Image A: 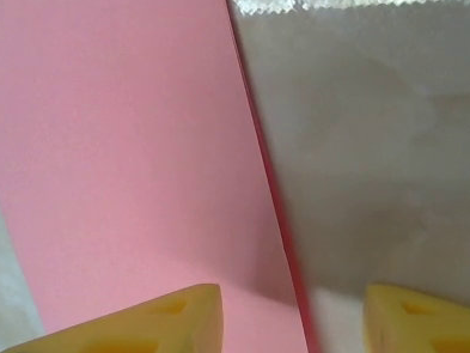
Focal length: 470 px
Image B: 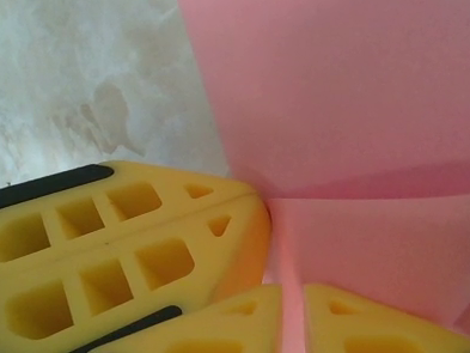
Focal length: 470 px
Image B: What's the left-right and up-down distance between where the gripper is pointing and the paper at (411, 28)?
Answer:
right 20 millimeters, then up 53 millimeters
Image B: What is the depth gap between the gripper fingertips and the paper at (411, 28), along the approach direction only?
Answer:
about 10 millimeters
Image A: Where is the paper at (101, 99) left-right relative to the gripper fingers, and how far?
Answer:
left 44 millimeters
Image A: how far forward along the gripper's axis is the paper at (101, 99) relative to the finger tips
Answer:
about 32 millimeters
